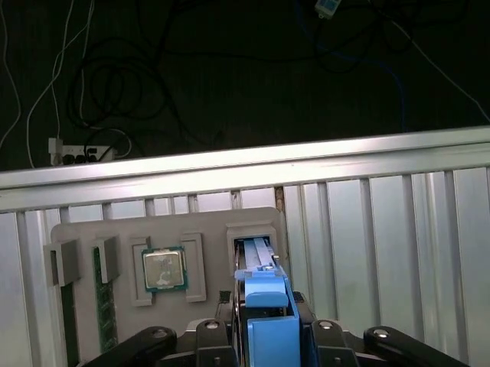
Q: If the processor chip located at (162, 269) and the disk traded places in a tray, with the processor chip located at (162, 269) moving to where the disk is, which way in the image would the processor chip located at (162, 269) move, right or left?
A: right
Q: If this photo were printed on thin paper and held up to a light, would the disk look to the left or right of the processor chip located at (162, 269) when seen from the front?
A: right
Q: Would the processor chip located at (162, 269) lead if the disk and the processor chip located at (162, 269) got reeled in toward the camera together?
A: no
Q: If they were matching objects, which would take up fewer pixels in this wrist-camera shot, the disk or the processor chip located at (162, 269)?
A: the processor chip
